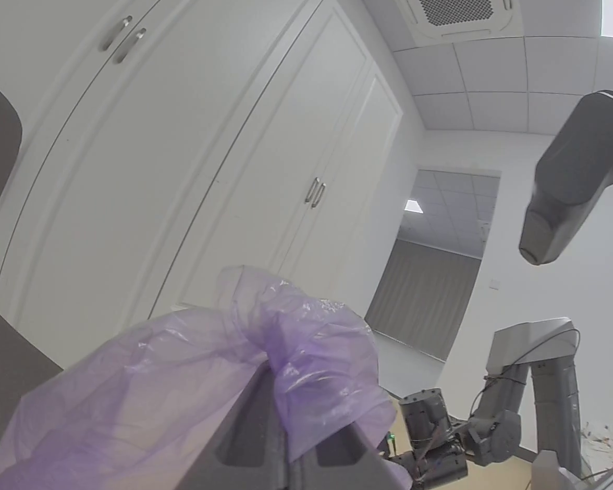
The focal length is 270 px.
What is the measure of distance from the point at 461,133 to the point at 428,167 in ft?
1.844

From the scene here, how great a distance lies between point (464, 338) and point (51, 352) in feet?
9.052

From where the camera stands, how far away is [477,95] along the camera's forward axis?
2.119 metres

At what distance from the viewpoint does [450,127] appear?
2.767 metres

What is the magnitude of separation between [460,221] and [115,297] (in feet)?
17.448

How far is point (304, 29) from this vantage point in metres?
0.778

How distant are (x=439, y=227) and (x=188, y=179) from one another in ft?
18.316

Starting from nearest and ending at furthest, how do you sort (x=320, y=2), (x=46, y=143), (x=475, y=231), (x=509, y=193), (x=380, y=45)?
1. (x=46, y=143)
2. (x=320, y=2)
3. (x=380, y=45)
4. (x=509, y=193)
5. (x=475, y=231)

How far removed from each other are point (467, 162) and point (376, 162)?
1.979m

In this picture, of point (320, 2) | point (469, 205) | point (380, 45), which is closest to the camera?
point (320, 2)

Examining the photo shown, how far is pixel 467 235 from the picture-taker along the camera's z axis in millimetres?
5008

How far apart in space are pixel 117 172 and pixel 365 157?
1.029 meters

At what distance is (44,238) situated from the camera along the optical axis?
0.437 m

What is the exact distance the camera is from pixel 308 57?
2.704ft

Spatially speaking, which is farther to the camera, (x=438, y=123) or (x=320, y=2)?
(x=438, y=123)

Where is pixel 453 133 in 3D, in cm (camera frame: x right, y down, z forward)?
(173.5, -127.1, 277.1)

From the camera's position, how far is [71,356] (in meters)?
0.527

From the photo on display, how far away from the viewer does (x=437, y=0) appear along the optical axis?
136.9cm

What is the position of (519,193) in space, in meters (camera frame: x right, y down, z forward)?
(2.052, -0.450, 2.179)

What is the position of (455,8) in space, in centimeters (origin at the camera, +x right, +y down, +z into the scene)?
(110.5, -165.7, 135.9)

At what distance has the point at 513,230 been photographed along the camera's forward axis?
2155mm

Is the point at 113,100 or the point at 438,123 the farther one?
the point at 438,123
